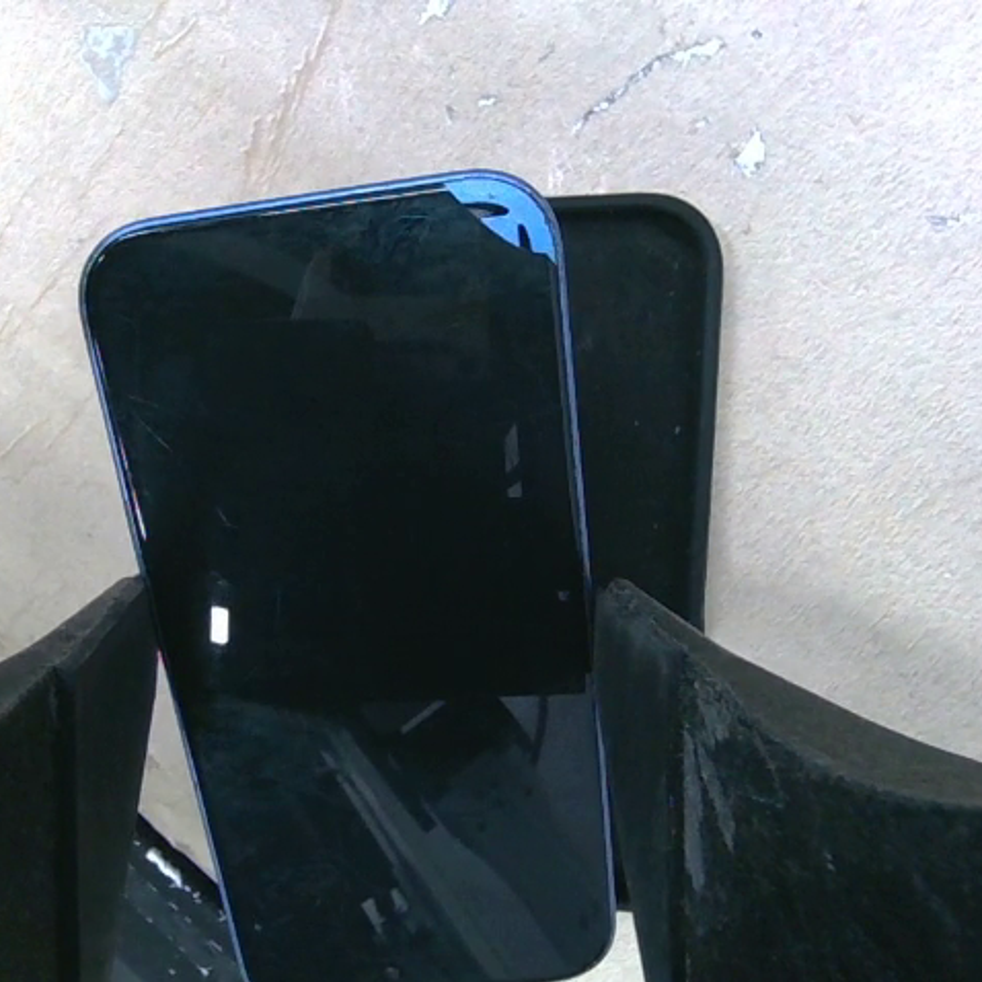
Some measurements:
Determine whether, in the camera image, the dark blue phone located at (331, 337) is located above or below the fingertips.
Above.

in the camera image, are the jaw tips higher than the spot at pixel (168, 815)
Yes.

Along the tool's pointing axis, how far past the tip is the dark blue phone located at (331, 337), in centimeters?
2 cm.

